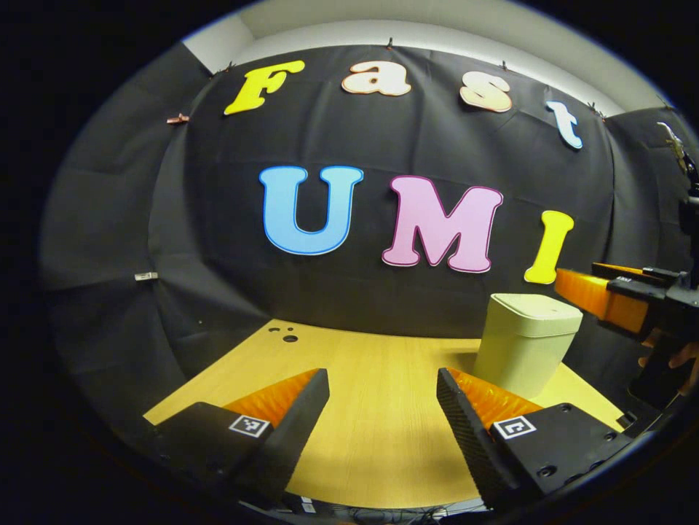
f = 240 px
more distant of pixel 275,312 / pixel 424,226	pixel 275,312
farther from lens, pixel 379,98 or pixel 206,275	pixel 206,275
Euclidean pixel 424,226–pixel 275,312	63.6 centimetres
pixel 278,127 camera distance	66.5 centimetres
